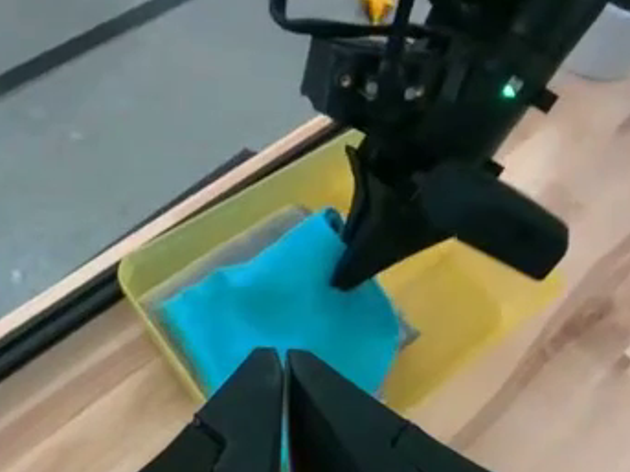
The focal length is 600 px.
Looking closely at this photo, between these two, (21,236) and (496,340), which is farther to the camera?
(21,236)

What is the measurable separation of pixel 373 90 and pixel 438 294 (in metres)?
0.239

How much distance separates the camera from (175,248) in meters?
0.426

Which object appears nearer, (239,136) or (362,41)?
(362,41)

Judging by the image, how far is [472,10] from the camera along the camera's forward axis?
0.290 metres

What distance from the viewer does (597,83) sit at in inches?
25.35

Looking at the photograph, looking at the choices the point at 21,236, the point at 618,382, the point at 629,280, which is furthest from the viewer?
the point at 21,236

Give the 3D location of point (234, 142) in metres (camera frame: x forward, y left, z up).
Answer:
(1.598, 0.222, 0.250)

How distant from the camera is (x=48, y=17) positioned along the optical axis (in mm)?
1754

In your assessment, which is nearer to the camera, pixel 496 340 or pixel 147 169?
pixel 496 340

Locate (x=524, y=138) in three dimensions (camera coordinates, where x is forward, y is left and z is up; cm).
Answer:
(58.7, -18.9, 8.9)

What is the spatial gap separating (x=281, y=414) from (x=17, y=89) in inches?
70.05

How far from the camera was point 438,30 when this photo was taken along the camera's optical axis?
0.294 metres

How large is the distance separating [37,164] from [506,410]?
1367 millimetres

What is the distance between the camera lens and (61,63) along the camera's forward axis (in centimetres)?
166.6

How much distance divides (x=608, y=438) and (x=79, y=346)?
0.381 meters

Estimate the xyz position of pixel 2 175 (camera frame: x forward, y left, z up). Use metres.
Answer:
(1.428, 0.797, 0.158)

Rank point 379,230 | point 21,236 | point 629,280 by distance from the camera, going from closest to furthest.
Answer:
point 379,230, point 629,280, point 21,236

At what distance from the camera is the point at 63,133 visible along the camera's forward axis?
1532 millimetres

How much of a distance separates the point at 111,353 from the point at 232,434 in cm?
36.8

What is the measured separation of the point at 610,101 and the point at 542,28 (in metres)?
0.388

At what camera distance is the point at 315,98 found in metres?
0.290

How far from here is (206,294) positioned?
1.258 ft
